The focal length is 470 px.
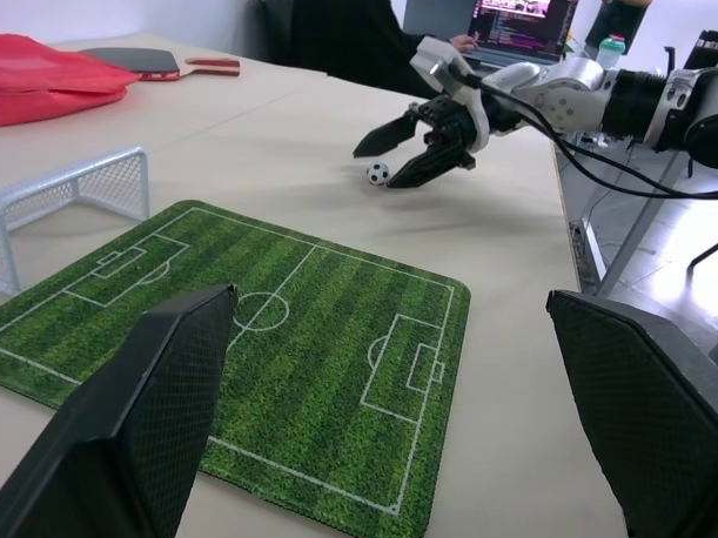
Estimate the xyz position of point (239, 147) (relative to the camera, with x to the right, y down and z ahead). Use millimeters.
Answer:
(-122, -124, 474)

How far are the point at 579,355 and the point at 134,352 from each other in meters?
0.079

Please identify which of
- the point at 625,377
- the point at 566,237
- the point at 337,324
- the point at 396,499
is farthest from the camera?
the point at 566,237

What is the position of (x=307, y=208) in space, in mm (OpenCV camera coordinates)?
(-43, -50, 383)

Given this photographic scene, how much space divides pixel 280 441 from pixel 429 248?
0.206m

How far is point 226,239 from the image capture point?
0.318 meters

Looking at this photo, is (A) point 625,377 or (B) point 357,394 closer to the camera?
(A) point 625,377

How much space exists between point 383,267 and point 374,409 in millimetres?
124

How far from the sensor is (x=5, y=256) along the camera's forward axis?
23.8 cm

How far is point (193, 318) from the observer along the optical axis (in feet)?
0.255

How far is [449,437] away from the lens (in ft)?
0.690

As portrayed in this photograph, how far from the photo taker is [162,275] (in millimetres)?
273

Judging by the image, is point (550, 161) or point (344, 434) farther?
point (550, 161)

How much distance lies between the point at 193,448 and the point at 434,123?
0.391m

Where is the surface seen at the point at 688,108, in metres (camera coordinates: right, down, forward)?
(0.260, -0.127, 0.364)

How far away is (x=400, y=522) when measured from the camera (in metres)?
0.170

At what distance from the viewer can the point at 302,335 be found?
24.8 cm

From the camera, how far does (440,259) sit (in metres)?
0.346

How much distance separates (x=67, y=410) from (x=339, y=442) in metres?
0.150

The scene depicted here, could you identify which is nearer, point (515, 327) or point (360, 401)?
point (360, 401)

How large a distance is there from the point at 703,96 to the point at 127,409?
1.454ft

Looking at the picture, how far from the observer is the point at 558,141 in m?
0.418

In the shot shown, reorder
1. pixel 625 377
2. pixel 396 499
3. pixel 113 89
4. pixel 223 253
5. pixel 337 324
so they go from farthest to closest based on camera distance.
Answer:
pixel 113 89, pixel 223 253, pixel 337 324, pixel 396 499, pixel 625 377
